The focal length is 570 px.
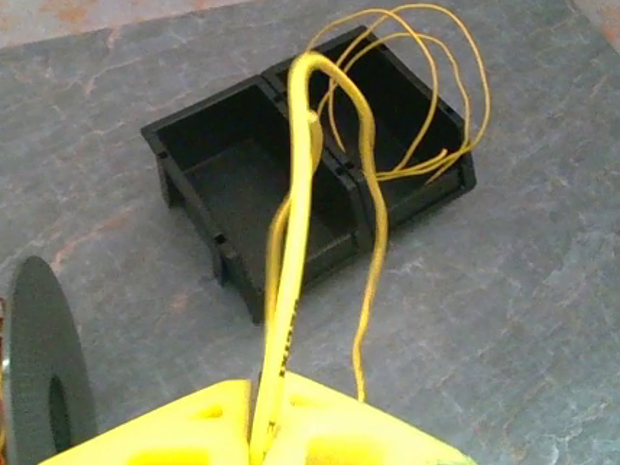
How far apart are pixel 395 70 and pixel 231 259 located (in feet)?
0.799

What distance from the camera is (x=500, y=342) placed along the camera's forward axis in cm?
49.3

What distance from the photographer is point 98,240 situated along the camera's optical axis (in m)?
0.491

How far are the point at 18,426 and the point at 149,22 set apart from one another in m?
0.504

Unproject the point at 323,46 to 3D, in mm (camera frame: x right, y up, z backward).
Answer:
(12, 173, -521)

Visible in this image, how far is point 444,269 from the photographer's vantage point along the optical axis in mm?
518

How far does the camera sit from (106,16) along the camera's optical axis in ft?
1.980

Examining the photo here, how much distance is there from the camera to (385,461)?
70mm

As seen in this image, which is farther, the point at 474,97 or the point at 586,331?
the point at 474,97

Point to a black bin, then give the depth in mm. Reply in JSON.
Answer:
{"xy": [237, 158], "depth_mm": 544}

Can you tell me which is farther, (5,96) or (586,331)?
(5,96)

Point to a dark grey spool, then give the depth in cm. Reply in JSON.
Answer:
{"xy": [42, 374], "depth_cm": 29.6}

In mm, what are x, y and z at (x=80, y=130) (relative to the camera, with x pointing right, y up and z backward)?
(-229, 101, -542)

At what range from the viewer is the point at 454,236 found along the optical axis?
53.6 cm

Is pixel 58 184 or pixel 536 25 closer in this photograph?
pixel 58 184

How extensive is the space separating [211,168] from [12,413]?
1.087ft

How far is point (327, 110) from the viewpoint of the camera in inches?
22.36

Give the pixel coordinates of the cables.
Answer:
[412, 90]

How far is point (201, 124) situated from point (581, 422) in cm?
39.1

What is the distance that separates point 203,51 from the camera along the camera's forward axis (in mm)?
608
